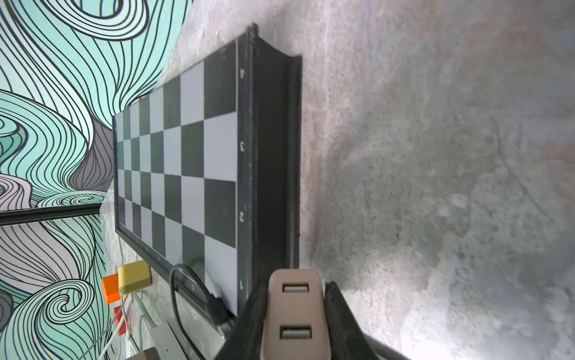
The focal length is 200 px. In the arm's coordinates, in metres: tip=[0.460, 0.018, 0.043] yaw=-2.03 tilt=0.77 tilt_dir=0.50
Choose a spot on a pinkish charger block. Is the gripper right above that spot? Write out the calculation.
Pinkish charger block: pixel (295, 315)
Spot straight below the gripper: (293, 293)
Offset right in the picture ≈ 0.011 m
Offset up in the picture ≈ 0.001 m
Picture right, in the arm's axes = (cos(yaw), sin(yaw)) = (cos(-2.03), sin(-2.03)) = (-0.443, -0.896)
Picture up, in the arm's axes = (-sin(yaw), cos(yaw)) = (0.896, -0.443)
Move = offset right × picture right + offset up × picture up = 0.011 × (-0.443, -0.896) + 0.001 × (0.896, -0.443) = (-0.004, -0.010) m
New position = tip + move = (0.460, 0.018) + (-0.004, -0.010) = (0.456, 0.008) m
Distance to move = √((-0.004)² + (-0.010)²) = 0.011 m
Lined up (within 0.02 m)? 0.011 < 0.02, so yes
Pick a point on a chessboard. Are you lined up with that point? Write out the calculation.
Chessboard: pixel (186, 149)
Spot straight below the gripper: (293, 293)
Offset right in the picture ≈ -0.115 m
Offset up in the picture ≈ 0.068 m
Picture right, in the arm's axes = (cos(yaw), sin(yaw)) = (cos(-2.03), sin(-2.03)) = (-0.443, -0.896)
Picture up, in the arm's axes = (-sin(yaw), cos(yaw)) = (0.896, -0.443)
Move = offset right × picture right + offset up × picture up = -0.115 × (-0.443, -0.896) + 0.068 × (0.896, -0.443) = (0.112, 0.073) m
New position = tip + move = (0.460, 0.018) + (0.112, 0.073) = (0.572, 0.091) m
Distance to move = √(0.112² + 0.073²) = 0.134 m
Lined up (within 0.02 m)? 0.134 ≥ 0.02, so no
